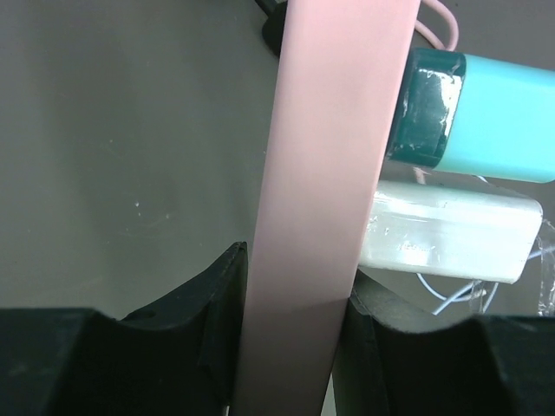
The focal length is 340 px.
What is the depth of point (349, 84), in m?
0.076
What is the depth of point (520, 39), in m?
0.386
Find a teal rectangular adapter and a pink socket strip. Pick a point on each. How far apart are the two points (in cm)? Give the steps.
Teal rectangular adapter: at (474, 116), depth ≈ 8.8 cm
Pink socket strip: at (345, 47), depth ≈ 7.4 cm
Offset in the image plane ≈ 3.8 cm
Depth offset = 8.8 - 7.4 = 1.4 cm
Straight-line distance = √(offset in the image plane² + depth offset²) = √(3.8² + 1.4²) = 4.0 cm
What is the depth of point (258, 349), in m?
0.093
